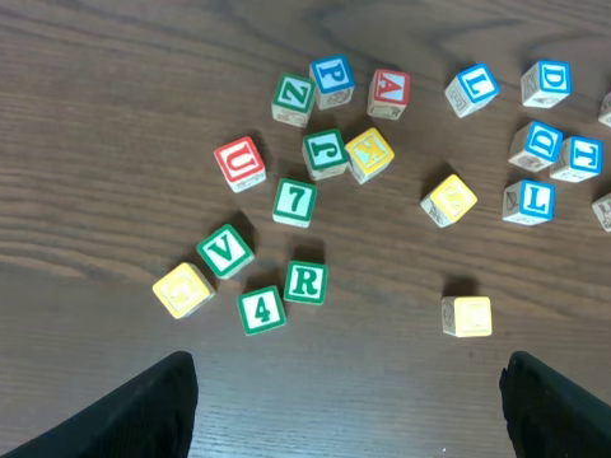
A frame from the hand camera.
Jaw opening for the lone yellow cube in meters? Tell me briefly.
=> 0.039 m, roughly.
